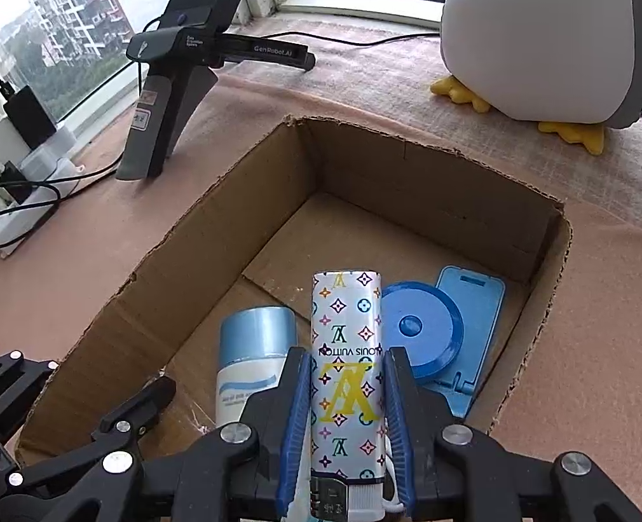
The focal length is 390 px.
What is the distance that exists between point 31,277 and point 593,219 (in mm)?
474

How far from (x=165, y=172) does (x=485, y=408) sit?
315mm

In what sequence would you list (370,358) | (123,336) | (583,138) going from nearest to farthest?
(370,358), (123,336), (583,138)

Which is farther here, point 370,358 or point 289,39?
point 289,39

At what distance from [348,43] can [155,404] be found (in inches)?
15.27

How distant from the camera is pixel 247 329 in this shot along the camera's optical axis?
18.9 centimetres

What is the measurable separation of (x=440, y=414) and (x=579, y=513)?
43 millimetres

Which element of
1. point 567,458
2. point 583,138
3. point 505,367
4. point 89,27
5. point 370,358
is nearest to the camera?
point 567,458

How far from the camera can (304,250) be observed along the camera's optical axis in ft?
0.784

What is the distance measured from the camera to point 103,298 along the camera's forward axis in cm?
26.8

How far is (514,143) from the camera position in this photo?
260 mm

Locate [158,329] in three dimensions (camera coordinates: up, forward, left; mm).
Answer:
(-39, 209, 93)

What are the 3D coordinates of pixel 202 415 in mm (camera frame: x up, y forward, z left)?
(-85, 198, 66)

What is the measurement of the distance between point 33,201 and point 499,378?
44.0cm

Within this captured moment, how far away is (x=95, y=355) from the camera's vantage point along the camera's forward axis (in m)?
0.179

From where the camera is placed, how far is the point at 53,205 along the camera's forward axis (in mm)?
350

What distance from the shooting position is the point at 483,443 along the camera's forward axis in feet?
0.238

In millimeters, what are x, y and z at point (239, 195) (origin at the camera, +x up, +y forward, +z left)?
(37, 218, 46)

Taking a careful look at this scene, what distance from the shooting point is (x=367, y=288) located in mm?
123

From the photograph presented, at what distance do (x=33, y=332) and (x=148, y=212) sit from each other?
0.498ft

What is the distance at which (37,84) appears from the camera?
0.370 metres

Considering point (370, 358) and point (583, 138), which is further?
point (583, 138)
